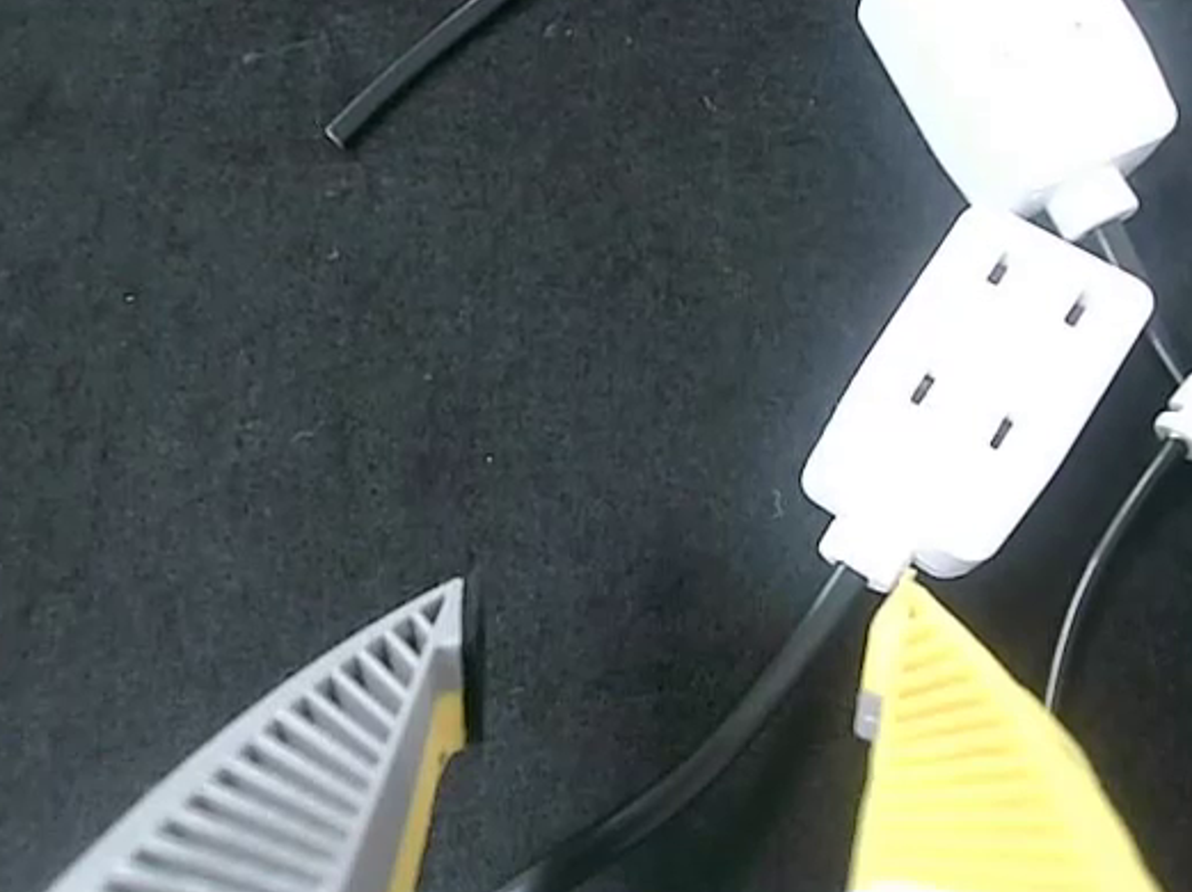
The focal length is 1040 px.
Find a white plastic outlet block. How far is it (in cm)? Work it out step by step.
Pixel: (966, 405)
Edge pixels: (862, 574), (1066, 243)
Apparent span = sqrt((1066 - 862)^2 + (574 - 243)^2) = 389 px
True span: about 5.7 cm
Depth = focal length * true span / apparent span = 1040 * 5.7 / 389 = 15.2 cm
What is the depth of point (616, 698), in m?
0.16
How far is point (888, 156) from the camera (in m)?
0.18
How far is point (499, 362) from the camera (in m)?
0.18
